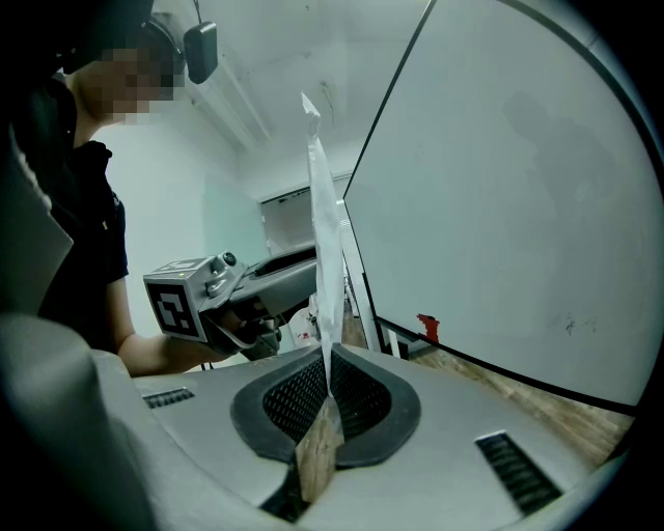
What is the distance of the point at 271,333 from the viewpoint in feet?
0.54

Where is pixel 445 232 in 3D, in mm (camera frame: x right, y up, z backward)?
(287, 80, -345)

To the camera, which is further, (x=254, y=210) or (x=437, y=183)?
(x=254, y=210)

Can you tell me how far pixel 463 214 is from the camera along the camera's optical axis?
28.2 cm

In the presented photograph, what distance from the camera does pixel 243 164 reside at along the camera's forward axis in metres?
1.96

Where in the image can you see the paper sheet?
[324,281]

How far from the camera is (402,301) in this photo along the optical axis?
2.082 feet

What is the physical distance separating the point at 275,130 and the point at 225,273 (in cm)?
285.3

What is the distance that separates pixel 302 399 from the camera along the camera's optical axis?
0.241 feet

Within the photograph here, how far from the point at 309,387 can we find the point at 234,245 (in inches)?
61.32

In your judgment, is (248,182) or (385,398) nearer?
(385,398)

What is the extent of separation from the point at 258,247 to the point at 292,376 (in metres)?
1.80

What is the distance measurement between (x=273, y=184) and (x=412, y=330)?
2.16 m

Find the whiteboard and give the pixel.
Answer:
[498, 208]

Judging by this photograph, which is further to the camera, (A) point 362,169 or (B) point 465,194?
(A) point 362,169

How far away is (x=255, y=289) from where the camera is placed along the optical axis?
0.13 meters

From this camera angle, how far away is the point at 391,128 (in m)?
0.40

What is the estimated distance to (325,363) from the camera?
9.4 cm

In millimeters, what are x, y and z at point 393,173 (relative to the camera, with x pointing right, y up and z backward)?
(208, 309, -473)
